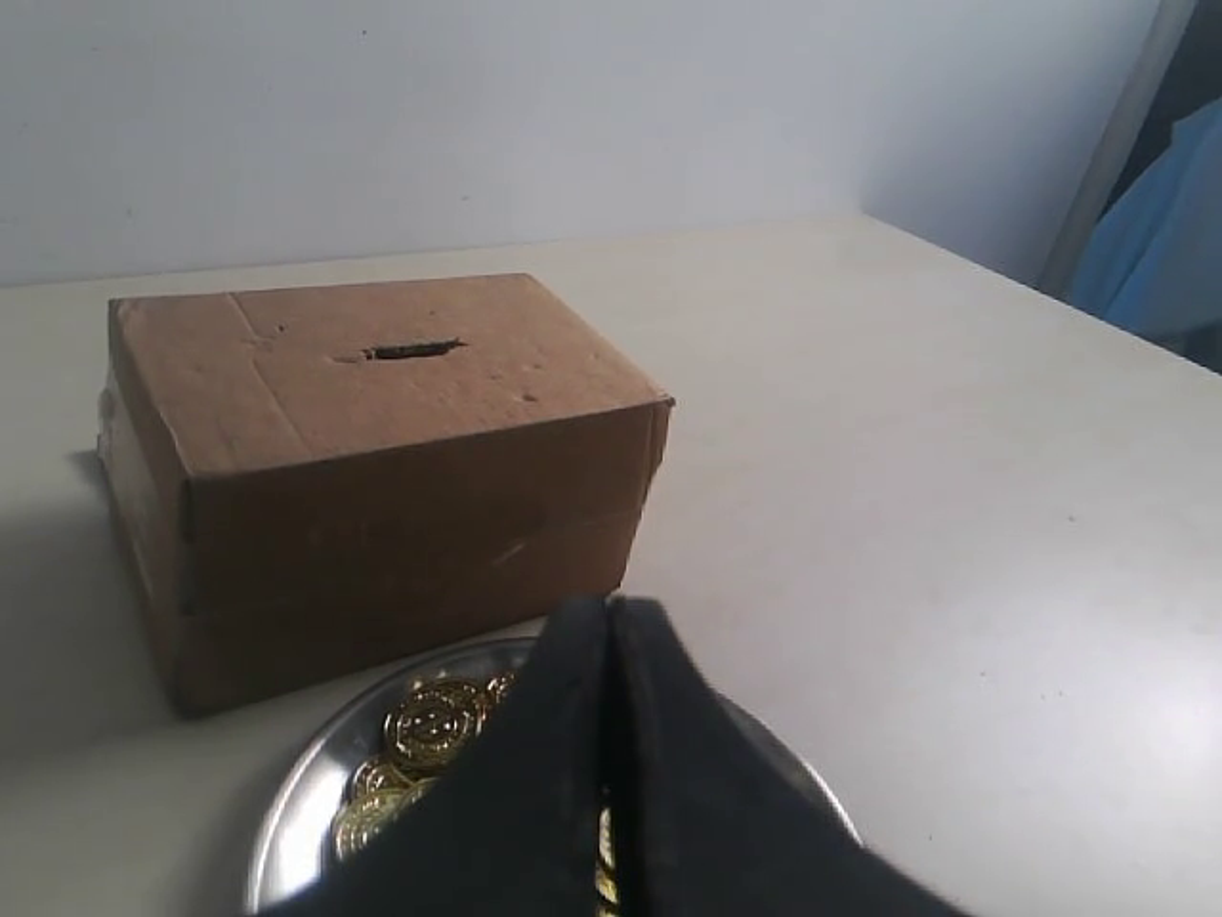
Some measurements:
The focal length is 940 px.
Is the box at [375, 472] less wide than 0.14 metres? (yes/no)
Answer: No
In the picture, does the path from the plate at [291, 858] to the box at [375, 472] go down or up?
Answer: up
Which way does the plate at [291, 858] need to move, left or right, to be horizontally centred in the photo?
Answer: right
